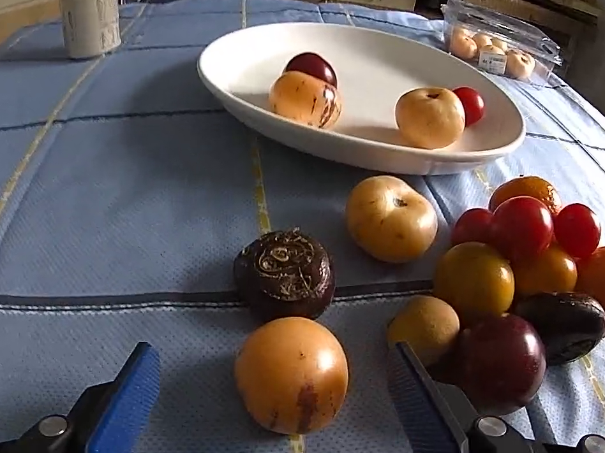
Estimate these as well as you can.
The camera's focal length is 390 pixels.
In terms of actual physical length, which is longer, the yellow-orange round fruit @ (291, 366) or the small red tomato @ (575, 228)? the yellow-orange round fruit
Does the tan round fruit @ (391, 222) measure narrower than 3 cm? no
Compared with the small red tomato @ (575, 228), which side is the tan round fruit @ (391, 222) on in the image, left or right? left
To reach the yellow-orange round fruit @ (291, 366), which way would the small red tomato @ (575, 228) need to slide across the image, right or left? left
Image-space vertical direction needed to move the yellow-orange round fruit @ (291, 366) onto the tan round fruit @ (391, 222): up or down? up
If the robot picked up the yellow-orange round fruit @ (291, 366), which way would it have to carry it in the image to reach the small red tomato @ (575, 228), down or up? up
